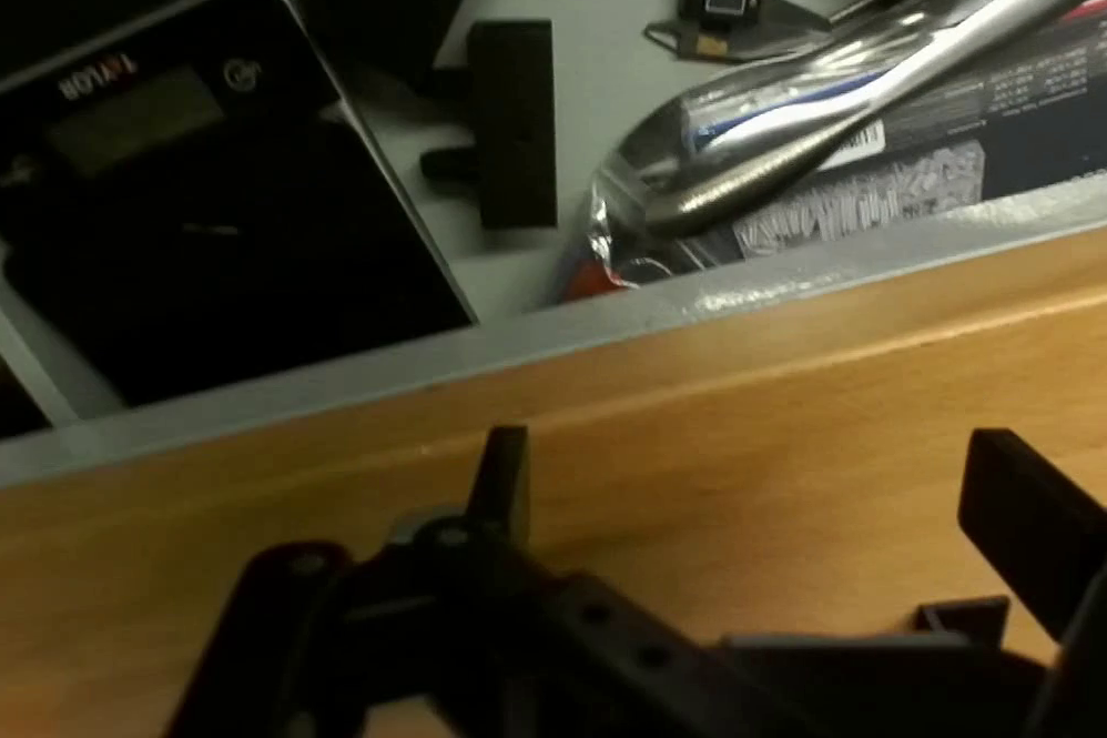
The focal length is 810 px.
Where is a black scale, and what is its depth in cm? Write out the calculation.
Pixel: (160, 162)
Edge pixels: (38, 314), (363, 127)
Size in pixels = √((363 − 38)² + (314 − 127)²) = 375 px
True size ≈ 15.5 cm
Distance = focal length × true size ÷ size in pixels = 810 × 15.5 ÷ 375 = 33.5 cm
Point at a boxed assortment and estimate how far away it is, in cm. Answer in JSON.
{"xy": [1080, 105], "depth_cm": 32.5}
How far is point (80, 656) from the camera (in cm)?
27.6
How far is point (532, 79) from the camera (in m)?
0.31
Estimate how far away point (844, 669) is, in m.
0.09
